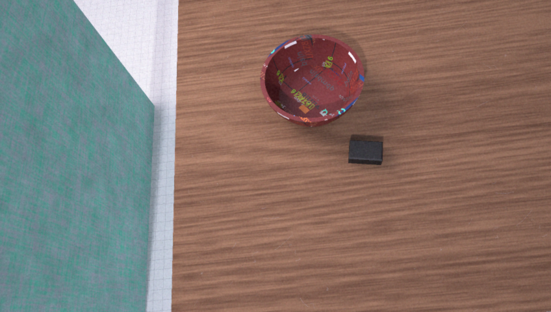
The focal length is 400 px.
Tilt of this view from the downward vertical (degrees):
24
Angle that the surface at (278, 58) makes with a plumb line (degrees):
15
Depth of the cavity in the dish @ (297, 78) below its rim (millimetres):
34
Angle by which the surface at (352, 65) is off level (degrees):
75
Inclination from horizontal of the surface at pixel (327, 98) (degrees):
0
